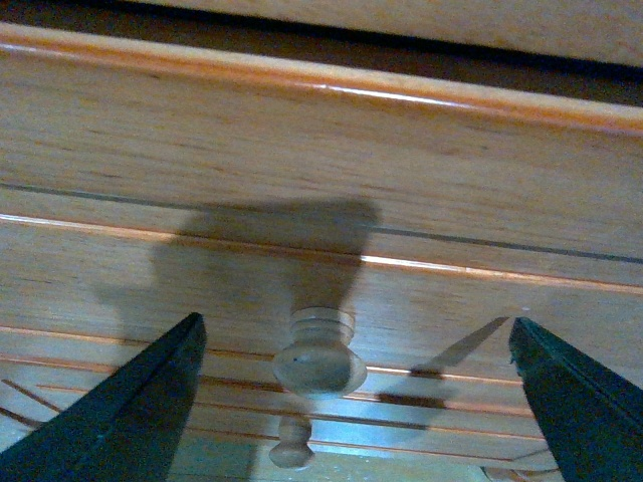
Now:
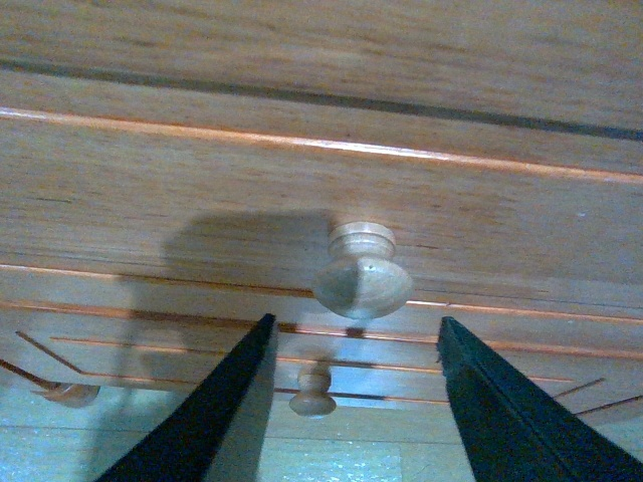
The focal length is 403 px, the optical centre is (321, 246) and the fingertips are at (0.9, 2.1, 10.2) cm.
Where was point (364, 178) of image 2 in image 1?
[318, 275]
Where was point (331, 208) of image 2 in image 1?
[291, 296]
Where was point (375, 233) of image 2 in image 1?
[331, 319]
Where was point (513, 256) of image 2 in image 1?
[468, 338]
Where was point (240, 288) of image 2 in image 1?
[219, 353]
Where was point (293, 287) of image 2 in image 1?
[267, 353]
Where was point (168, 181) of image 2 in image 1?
[139, 271]
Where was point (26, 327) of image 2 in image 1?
[14, 377]
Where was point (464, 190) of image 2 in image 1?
[412, 287]
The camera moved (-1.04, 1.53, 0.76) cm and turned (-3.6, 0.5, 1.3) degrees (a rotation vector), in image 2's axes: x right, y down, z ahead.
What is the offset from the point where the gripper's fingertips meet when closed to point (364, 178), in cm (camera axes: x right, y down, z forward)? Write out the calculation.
Match in image 1: (318, 275)
Lens distortion: small
With the camera's turn undone = (318, 275) rotated by (3.6, -0.5, -1.3) degrees = (315, 250)
Shift in y = 250 - 178 = 72 px
Pixels from centre = 250 - 246 = 4 px
Depth = (focal length * move down - pixels from centre * move ahead) / shift = (403 * 1.53 - 4 * 0.76) / 72 = (616.59 - 3.04) / 72 = 613.55 / 72 = 8.5 cm
Right of the camera = (x - centre x) * depth / focal length = (364 - 321) * 8.5 / 403 = 0.9 cm
Down from the camera = (y - centre y) * depth / focal length = (178 - 246) * 8.5 / 403 = -1.4 cm
From the fingertips = (right, down, depth) - fingertips = (0.9, -1.4, 8.5) - (0.9, 2.1, 10.2) = (0.0, -3.5, -1.7) cm
Between the fingers? no
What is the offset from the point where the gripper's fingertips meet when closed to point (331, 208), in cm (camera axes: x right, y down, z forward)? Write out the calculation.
Match in image 1: (291, 296)
Lens distortion: small
With the camera's turn undone = (291, 296) rotated by (3.6, -0.5, -1.3) degrees = (288, 271)
Shift in y = 271 - 208 = 63 px
Pixels from centre = 271 - 246 = 25 px
Depth = (focal length * move down - pixels from centre * move ahead) / shift = (403 * 1.53 - 25 * 0.76) / 63 = (616.59 - 19) / 63 = 597.59 / 63 = 9.5 cm
Right of the camera = (x - centre x) * depth / focal length = (331 - 321) * 9.5 / 403 = 0.2 cm
Down from the camera = (y - centre y) * depth / focal length = (208 - 246) * 9.5 / 403 = -0.9 cm
From the fingertips = (right, down, depth) - fingertips = (0.2, -0.9, 9.5) - (0.9, 2.1, 10.2) = (-0.7, -3.0, -0.7) cm
Between the fingers? no
